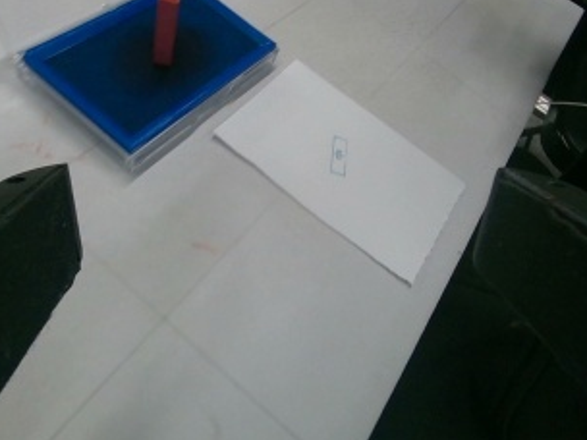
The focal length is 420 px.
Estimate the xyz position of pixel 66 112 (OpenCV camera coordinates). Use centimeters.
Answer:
(-12.5, -5.9, 21.9)

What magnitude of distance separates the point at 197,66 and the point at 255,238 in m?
0.112

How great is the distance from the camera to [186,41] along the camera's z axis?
25.5 centimetres

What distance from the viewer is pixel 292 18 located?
32.5 cm

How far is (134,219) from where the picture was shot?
0.204 m

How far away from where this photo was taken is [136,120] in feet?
0.705

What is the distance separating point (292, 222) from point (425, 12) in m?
0.276

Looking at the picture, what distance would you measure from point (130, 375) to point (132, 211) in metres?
0.080

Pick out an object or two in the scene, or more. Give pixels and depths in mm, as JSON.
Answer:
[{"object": "stamp", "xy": [168, 24], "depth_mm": 214}]

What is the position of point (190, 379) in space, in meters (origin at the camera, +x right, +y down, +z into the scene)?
(-0.045, 0.070, 0.180)

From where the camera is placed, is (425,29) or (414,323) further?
(425,29)

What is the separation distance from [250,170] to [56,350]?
0.445ft

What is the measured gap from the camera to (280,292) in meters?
0.215

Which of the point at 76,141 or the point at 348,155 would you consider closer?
the point at 76,141

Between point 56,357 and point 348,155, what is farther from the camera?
point 348,155

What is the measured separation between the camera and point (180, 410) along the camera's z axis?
173 mm

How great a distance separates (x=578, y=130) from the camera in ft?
2.664

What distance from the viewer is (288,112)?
27.5 cm
